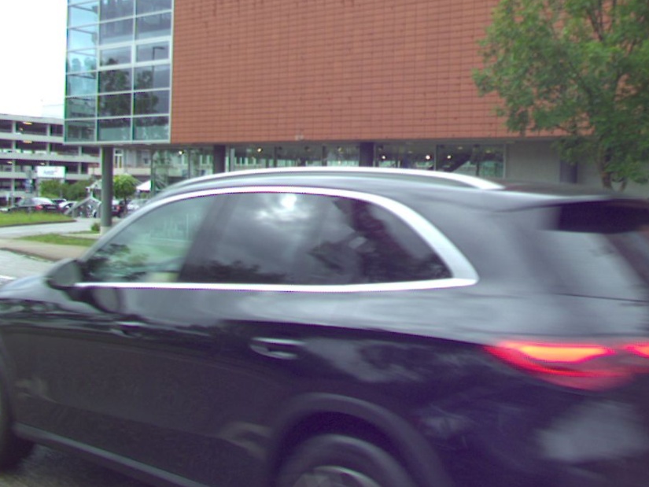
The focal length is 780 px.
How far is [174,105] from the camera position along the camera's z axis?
104 feet

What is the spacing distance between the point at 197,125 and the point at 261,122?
133 inches

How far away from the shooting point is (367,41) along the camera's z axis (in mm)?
25576

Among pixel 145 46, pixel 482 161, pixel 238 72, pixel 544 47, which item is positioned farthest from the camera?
pixel 145 46

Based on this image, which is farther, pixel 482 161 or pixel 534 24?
pixel 534 24

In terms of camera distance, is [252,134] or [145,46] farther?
[145,46]

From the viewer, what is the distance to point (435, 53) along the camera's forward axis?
2392 cm

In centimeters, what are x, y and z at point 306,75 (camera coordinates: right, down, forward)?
(-63, -574, 2729)

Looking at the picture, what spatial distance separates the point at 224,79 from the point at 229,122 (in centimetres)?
167

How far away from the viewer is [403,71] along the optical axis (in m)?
24.7

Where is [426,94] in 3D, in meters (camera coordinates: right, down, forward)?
(3.22, -4.52, 24.13)

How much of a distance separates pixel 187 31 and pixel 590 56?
70.2 ft

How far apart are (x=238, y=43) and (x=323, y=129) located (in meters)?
5.36

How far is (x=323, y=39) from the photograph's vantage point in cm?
2672

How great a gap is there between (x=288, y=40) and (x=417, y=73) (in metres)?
5.74

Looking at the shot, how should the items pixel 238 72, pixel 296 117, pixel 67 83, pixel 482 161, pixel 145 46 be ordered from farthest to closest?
pixel 67 83, pixel 145 46, pixel 238 72, pixel 296 117, pixel 482 161

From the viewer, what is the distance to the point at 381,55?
990 inches

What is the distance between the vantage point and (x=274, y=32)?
28.2 m

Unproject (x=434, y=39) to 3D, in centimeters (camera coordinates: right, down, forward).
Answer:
(344, -615, 2387)

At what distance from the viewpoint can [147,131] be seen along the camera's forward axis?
3429 centimetres

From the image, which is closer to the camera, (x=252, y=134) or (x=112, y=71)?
(x=252, y=134)

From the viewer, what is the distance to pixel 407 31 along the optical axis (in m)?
24.5

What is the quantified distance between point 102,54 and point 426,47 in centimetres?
1681
